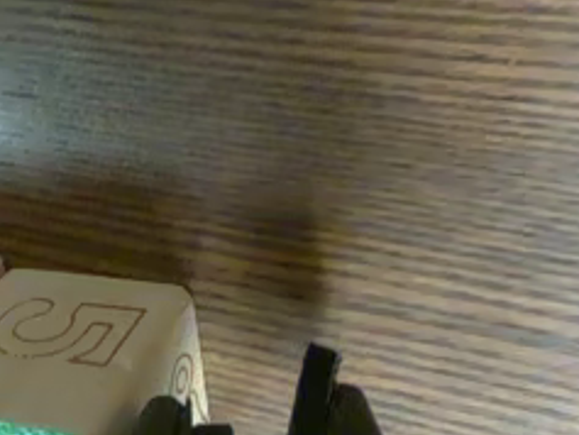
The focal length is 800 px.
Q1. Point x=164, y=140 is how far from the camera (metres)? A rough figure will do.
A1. About 0.10 m from the camera.

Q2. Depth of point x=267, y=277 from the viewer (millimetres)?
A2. I'd say 106 mm.

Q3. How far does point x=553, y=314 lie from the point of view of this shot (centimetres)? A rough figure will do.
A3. Approximately 10 cm.

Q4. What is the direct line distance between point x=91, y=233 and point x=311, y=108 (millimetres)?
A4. Roughly 38 mm in a straight line.

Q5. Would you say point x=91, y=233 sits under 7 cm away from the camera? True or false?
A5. False

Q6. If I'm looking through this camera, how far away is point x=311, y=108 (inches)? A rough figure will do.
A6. Estimated at 4 in.

